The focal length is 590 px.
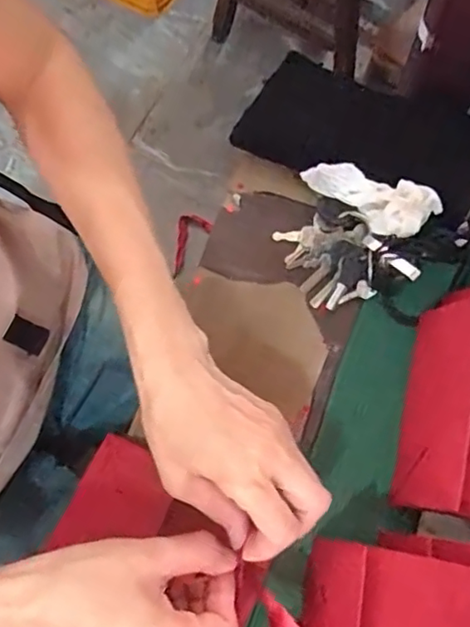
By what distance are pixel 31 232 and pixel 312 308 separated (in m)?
0.245

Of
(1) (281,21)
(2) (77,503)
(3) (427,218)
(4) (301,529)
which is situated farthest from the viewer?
(1) (281,21)

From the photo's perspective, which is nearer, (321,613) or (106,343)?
(321,613)

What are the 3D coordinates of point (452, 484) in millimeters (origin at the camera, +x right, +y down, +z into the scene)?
(133, 104, 354)

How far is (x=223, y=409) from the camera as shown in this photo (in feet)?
1.107

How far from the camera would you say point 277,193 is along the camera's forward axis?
19.16 inches

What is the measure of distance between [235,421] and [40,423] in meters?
0.246

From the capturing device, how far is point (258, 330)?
17.62 inches

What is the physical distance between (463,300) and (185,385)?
0.196 metres

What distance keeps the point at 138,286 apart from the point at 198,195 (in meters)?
0.704

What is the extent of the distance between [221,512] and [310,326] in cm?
15.7

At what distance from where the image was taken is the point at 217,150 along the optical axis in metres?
1.063

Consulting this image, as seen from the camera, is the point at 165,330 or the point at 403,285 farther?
the point at 403,285

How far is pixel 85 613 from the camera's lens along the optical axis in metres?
0.301

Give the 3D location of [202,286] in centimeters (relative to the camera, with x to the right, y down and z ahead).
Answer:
(-2.5, -2.0, 45.7)

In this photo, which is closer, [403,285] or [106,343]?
[403,285]

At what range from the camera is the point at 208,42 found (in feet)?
3.614

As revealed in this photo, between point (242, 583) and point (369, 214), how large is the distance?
272mm

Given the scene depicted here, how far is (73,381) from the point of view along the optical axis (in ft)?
1.723

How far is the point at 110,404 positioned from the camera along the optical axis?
53.1cm

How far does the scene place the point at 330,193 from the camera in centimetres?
44.6

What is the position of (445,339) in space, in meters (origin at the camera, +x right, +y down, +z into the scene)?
(0.143, 0.017, 0.396)

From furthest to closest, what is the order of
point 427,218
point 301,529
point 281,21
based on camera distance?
point 281,21, point 427,218, point 301,529
